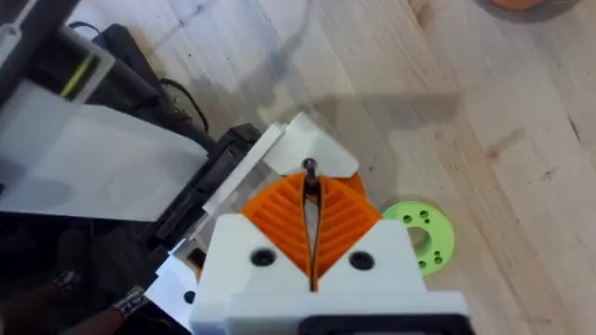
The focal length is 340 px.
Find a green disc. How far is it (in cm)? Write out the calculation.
Position in the image: (426, 223)
Endpoints: (405, 202), (446, 262)
Span in the image = sqrt((446 - 405)^2 + (262 - 202)^2) = 73 px
Actual span: about 8.6 cm
Distance = focal length * actual span / span in the image = 340 * 8.6 / 73 = 40.1 cm
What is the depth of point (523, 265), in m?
0.40
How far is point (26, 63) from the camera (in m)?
0.11
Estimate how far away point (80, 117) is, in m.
0.14
